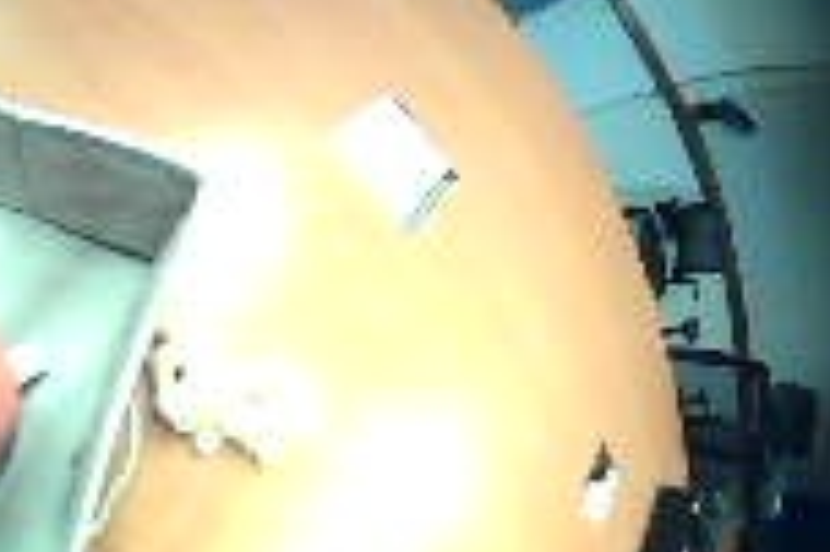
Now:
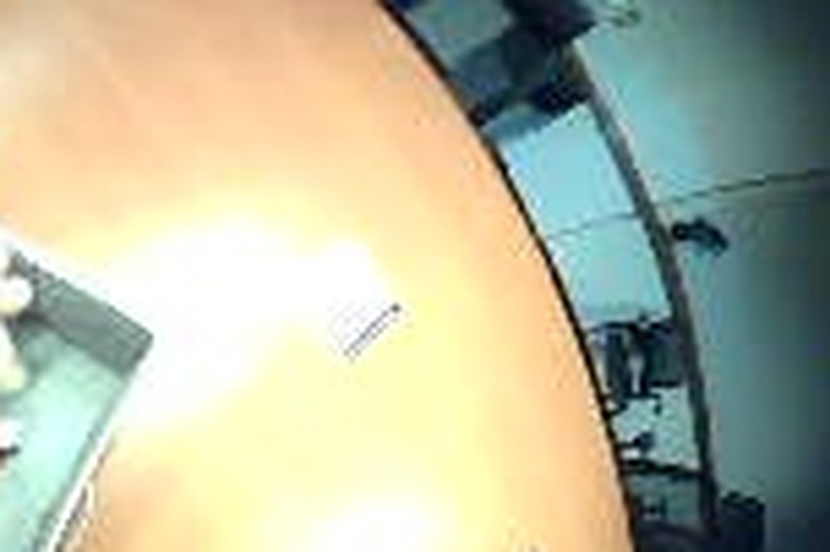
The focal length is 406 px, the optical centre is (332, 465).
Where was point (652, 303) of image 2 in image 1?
[681, 185]
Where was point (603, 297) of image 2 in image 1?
[629, 180]
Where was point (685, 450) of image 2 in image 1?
[726, 338]
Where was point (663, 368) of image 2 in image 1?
[697, 253]
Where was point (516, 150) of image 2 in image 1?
[527, 25]
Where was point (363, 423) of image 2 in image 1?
[430, 305]
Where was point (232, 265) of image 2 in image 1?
[260, 130]
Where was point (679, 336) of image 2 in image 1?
[712, 219]
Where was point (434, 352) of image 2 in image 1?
[493, 224]
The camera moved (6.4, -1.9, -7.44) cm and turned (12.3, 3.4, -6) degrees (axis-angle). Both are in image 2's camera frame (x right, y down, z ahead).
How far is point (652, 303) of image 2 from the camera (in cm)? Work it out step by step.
In image 1: (681, 185)
Lens distortion: too large to triangulate
Estimated depth ~ 209.3 cm
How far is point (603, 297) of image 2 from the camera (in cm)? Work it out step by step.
In image 1: (629, 180)
Lens distortion: too large to triangulate
Estimated depth ~ 233.0 cm
